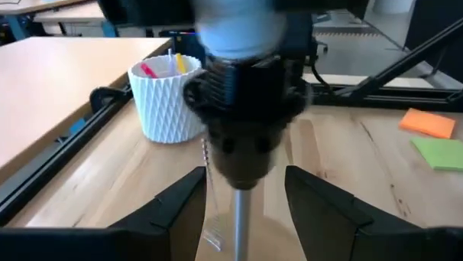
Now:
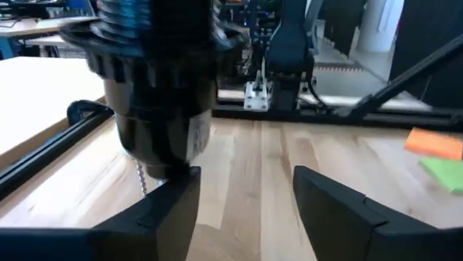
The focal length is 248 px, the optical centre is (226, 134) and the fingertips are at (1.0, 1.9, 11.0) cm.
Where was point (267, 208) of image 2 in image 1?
[269, 193]
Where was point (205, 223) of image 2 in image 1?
[214, 213]
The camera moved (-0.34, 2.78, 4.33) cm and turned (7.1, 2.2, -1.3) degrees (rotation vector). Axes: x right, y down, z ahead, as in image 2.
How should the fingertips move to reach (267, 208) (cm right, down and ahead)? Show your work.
Same point in image 1: (269, 193)
Lens distortion: small, but the parallax is too slight for a reliable depth
Depth by eye ~ 29.3 cm
Right of the camera = (x - centre x) * depth / focal length = (267 - 226) * 29.3 / 248 = 4.8 cm
Down from the camera = (y - centre y) * depth / focal length = (208 - 134) * 29.3 / 248 = 8.7 cm
Offset = (right, down, depth) - fingertips = (4.8, 8.7, 29.3) - (1.0, 1.9, 11.0) = (3.8, 6.8, 18.3) cm
Between the fingers? no
